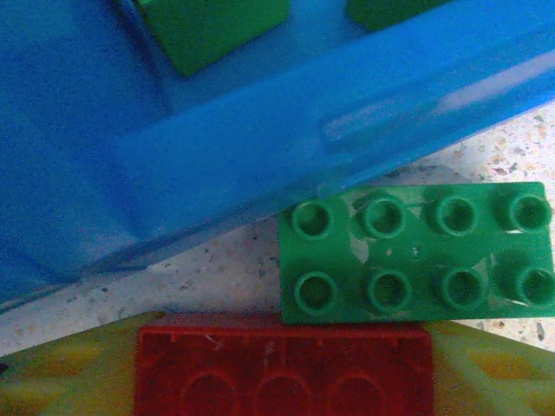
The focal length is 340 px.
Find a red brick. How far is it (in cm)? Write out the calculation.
Pixel: (282, 368)
Endpoints: (135, 365), (433, 365)
Size in the image = 433 - 135 = 298 px
True size ~ 6.4 cm
Distance = focal length * true size / size in the image = 340 * 6.4 / 298 = 7.3 cm
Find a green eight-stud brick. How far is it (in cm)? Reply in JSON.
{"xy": [416, 251], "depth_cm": 7.8}
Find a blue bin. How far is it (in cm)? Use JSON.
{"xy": [260, 147], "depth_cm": 4.4}
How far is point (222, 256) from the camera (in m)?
0.098
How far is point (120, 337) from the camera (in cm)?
7.4
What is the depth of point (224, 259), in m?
0.098
